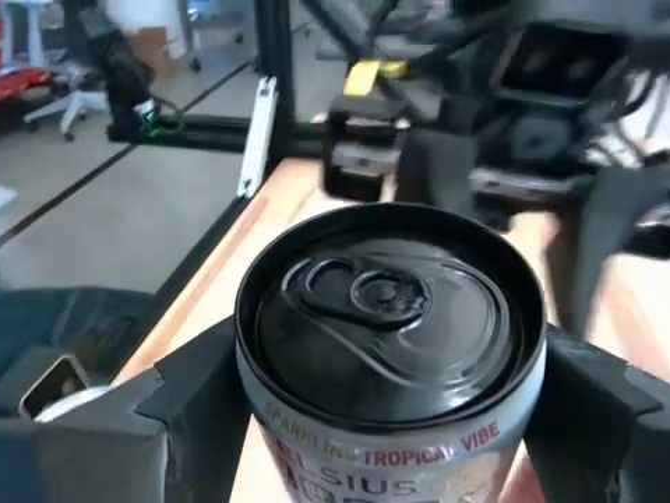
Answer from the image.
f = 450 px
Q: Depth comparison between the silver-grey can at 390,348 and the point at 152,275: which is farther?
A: The point at 152,275.
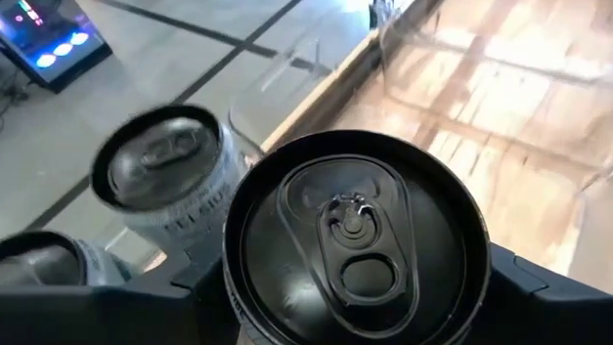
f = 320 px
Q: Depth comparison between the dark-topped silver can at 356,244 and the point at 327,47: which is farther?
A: The point at 327,47.
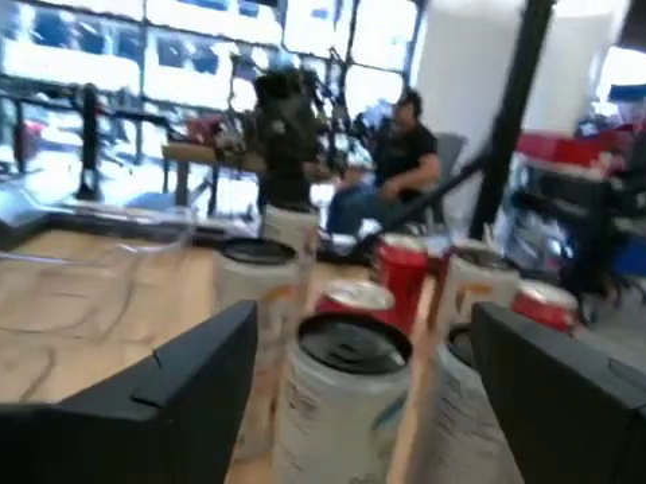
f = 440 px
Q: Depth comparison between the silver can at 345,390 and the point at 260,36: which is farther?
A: The point at 260,36.
